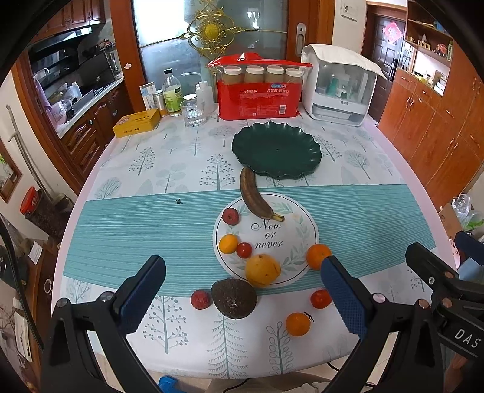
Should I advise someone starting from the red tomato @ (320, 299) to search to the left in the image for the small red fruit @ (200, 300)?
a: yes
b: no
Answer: a
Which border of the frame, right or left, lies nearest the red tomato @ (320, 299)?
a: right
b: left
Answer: a
